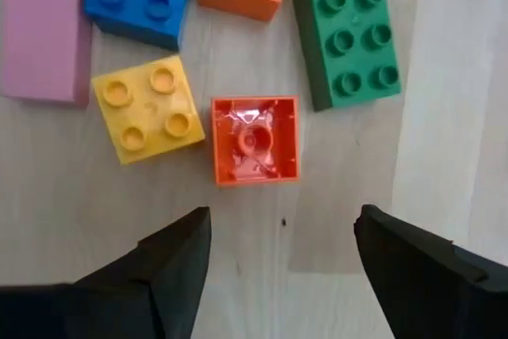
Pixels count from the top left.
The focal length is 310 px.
For the orange square block at x=254, y=121, the width is 3.1 centimetres.
The camera is separated from the green block at x=343, y=18 by 12.3 centimetres.
The blue block at x=139, y=15 lies at roughly 10.9 centimetres from the camera.
